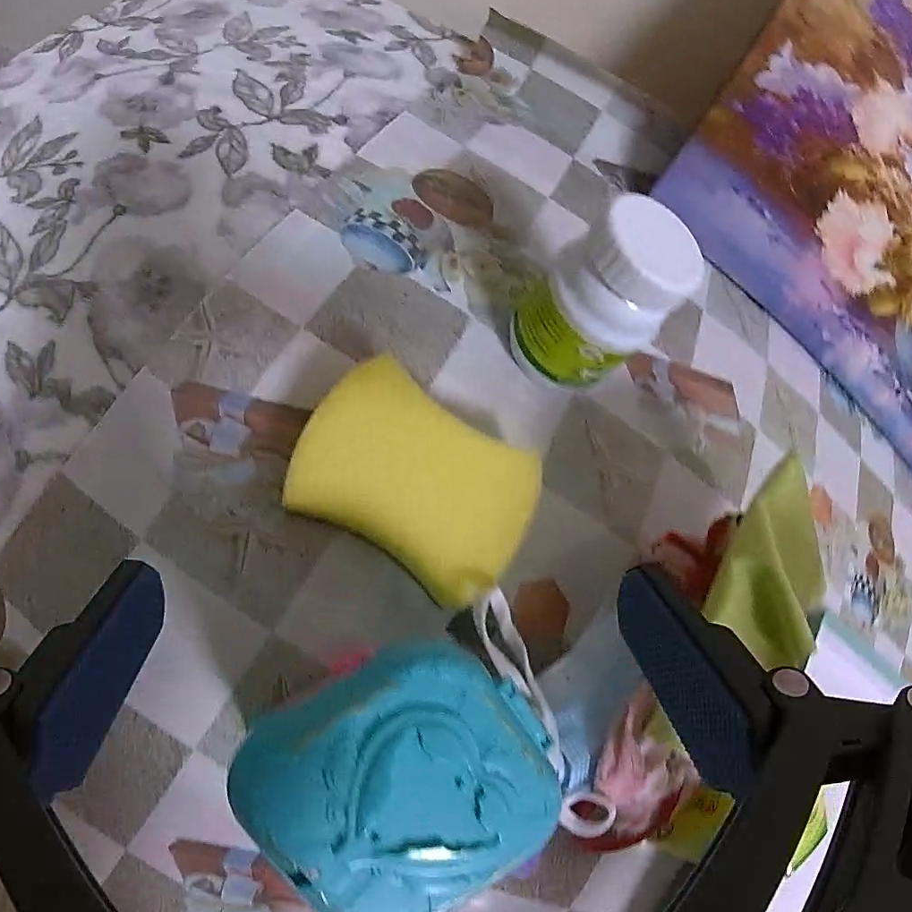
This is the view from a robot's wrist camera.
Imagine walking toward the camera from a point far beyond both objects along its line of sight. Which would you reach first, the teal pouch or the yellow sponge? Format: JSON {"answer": "the yellow sponge"}
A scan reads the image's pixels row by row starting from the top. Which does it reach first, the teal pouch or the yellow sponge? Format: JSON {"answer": "the yellow sponge"}
